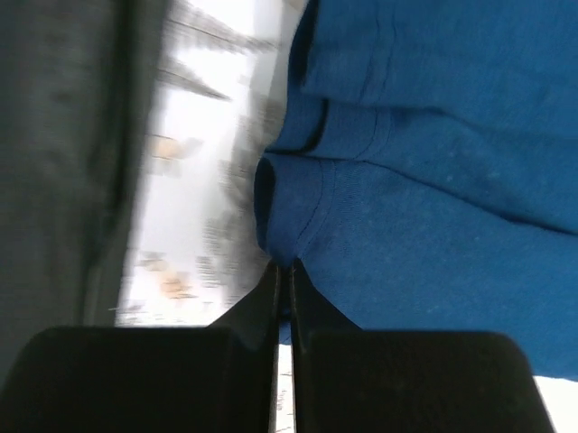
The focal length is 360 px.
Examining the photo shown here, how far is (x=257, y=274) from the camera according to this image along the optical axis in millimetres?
162

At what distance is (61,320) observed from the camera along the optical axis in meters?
0.159

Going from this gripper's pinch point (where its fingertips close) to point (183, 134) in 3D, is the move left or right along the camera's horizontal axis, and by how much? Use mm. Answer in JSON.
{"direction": "left", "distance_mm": 39}

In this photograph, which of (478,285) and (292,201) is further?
(478,285)

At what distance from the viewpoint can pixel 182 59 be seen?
125 millimetres

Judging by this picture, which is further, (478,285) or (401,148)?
(478,285)

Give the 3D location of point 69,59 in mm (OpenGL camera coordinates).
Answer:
(-76, 55, -121)

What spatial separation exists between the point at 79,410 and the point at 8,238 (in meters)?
0.147

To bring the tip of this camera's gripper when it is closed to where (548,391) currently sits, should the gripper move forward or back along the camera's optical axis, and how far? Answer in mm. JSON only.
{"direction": "forward", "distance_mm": 69}

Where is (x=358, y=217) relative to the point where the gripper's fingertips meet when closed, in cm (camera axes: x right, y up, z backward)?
(3.1, 2.0, 0.0)

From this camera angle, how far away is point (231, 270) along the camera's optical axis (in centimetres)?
16.0

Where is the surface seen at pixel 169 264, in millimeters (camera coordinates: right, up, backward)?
(-53, -19, -155)

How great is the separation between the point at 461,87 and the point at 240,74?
83 millimetres

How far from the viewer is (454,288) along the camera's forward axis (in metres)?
0.170

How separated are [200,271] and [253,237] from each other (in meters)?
0.029

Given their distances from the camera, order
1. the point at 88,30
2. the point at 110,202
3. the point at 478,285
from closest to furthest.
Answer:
the point at 88,30 → the point at 110,202 → the point at 478,285

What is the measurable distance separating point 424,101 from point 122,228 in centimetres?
13.0

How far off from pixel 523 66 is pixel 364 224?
8.5 cm

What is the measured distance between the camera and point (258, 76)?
0.130 m

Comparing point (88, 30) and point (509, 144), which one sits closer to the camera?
point (88, 30)

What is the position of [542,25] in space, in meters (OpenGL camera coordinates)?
(0.093, 0.072, -0.130)

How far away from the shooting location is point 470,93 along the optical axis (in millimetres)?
134

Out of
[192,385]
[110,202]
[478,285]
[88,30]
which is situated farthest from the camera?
[478,285]

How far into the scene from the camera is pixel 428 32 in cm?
12.5

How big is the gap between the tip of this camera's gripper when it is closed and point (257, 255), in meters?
0.016

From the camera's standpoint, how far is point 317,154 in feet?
0.450
